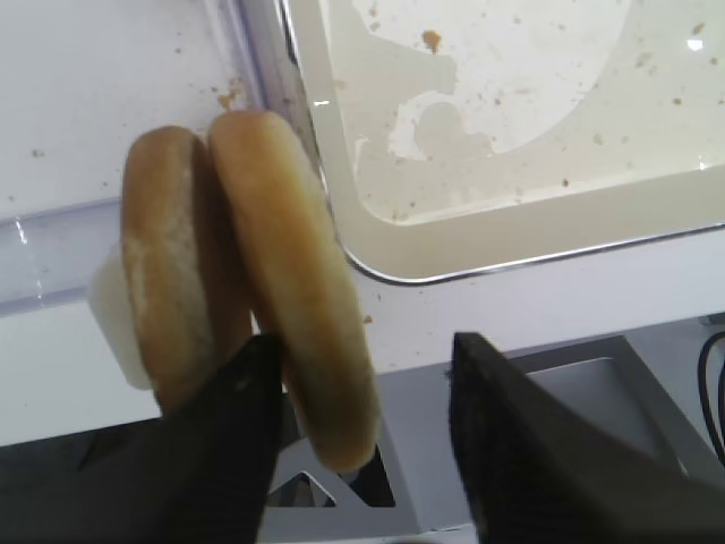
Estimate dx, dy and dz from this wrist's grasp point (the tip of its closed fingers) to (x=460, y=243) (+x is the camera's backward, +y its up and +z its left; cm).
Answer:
(-7.0, 2.9, -3.2)

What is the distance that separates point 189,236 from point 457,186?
10.6cm

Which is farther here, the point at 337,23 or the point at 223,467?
the point at 337,23

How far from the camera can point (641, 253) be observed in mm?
217

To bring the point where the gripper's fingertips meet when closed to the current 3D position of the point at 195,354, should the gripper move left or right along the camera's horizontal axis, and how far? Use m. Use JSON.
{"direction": "left", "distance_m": 0.034}

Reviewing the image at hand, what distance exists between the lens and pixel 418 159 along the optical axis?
188mm

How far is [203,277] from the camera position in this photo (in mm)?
115

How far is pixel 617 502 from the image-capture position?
58mm

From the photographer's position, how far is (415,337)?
0.228 m

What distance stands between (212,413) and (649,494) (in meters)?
0.059

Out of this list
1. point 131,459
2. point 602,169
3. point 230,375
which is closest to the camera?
point 131,459

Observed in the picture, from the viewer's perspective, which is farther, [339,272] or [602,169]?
[602,169]

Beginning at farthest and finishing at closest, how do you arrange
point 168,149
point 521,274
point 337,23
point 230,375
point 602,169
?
point 521,274, point 602,169, point 337,23, point 168,149, point 230,375

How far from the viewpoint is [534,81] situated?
0.584ft

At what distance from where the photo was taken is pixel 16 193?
0.598ft

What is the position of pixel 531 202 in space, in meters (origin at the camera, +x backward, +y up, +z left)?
(-0.199, 0.016, -0.060)

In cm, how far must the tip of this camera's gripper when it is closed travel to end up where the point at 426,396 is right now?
37.2

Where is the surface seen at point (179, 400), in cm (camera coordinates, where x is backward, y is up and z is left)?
(-11.0, -3.0, 3.6)

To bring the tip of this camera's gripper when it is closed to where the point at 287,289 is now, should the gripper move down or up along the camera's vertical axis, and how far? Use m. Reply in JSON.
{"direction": "up", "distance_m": 0.020}

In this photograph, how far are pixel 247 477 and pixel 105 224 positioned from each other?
0.129 meters

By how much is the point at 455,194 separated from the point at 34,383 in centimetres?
18.0

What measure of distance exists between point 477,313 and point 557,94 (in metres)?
0.090

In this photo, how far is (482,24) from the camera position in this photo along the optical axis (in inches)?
6.63

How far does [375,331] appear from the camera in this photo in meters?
0.225

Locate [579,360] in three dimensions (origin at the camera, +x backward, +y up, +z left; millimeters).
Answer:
(-461, -95, -178)

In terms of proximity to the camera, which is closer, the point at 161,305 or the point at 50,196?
the point at 161,305

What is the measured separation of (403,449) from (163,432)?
394 mm
